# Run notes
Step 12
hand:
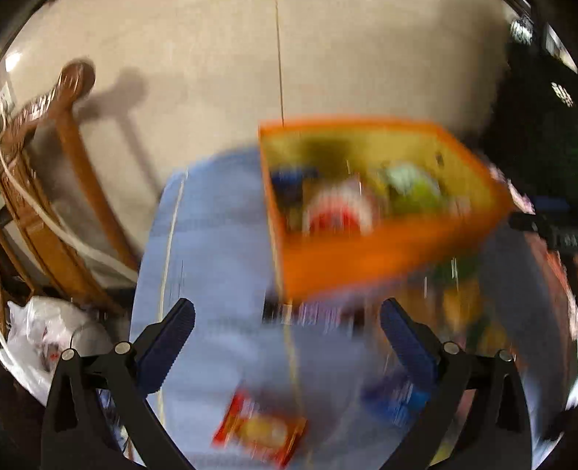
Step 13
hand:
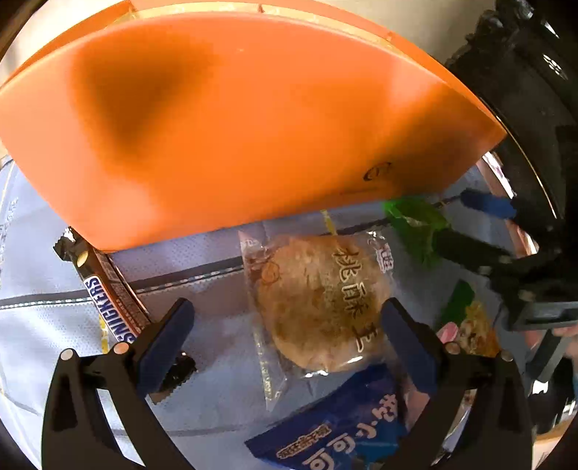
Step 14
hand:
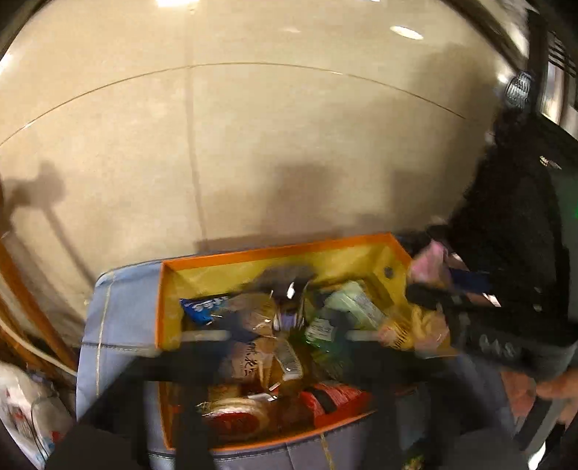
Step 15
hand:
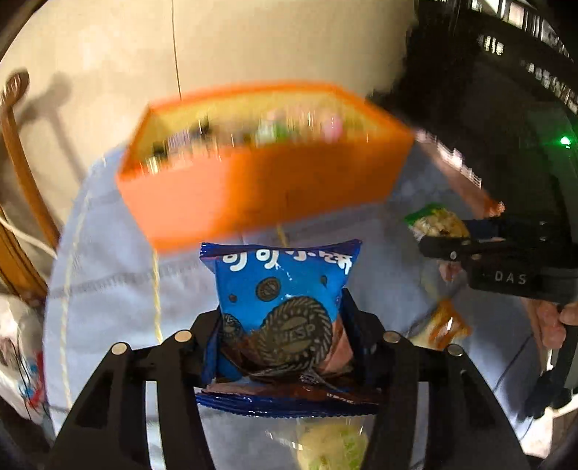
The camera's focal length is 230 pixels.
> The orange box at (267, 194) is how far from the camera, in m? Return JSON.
{"estimate_m": 0.228}
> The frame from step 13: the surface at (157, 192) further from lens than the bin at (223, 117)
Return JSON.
{"estimate": true}
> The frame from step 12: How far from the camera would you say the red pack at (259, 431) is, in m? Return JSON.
{"estimate_m": 0.152}
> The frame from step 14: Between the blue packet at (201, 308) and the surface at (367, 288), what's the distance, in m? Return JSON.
{"estimate_m": 0.277}
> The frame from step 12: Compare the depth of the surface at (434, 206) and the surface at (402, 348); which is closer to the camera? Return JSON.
{"estimate": "surface at (402, 348)"}
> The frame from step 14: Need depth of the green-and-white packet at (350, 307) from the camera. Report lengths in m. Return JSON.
{"estimate_m": 0.299}
